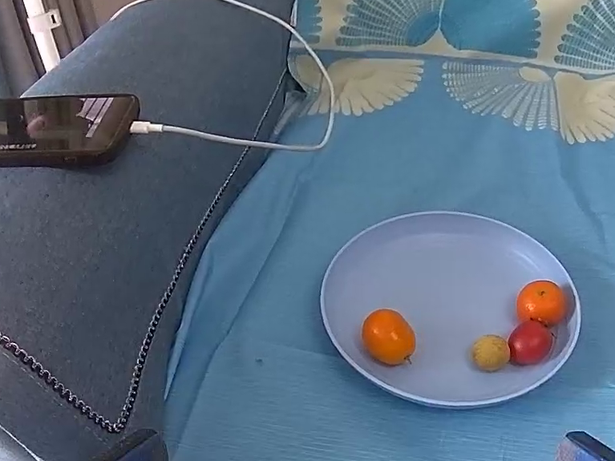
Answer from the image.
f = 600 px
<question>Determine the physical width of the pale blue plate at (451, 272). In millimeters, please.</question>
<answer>199 millimeters</answer>
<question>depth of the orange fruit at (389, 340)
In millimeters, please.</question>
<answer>417 millimeters</answer>
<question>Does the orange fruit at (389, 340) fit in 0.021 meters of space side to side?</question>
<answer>no</answer>
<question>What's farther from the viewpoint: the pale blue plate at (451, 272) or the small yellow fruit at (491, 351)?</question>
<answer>the pale blue plate</answer>
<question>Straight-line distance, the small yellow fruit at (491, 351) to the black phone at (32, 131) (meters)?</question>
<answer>0.365 meters</answer>
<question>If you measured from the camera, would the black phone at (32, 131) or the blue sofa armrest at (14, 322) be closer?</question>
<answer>the blue sofa armrest</answer>
